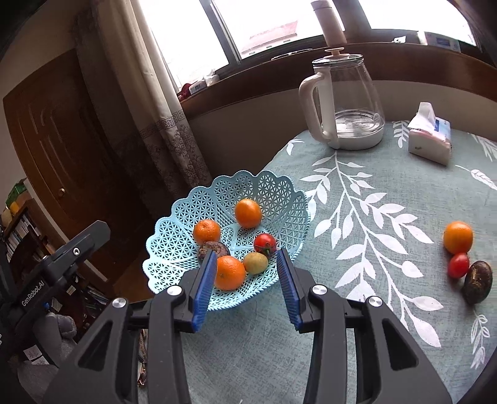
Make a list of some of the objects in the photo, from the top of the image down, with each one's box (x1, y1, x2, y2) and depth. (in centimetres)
glass electric kettle: [299, 48, 385, 150]; 30.0 cm
blue plastic basket: [143, 170, 310, 310]; 25.5 cm
orange fruit: [235, 199, 262, 229]; 25.7 cm
orange fruit: [193, 219, 221, 245]; 25.0 cm
red tomato: [253, 233, 276, 257]; 21.5 cm
dark brown mushroom: [197, 241, 230, 262]; 23.0 cm
green-yellow round fruit: [243, 252, 268, 275]; 19.9 cm
orange fruit: [214, 255, 246, 291]; 18.7 cm

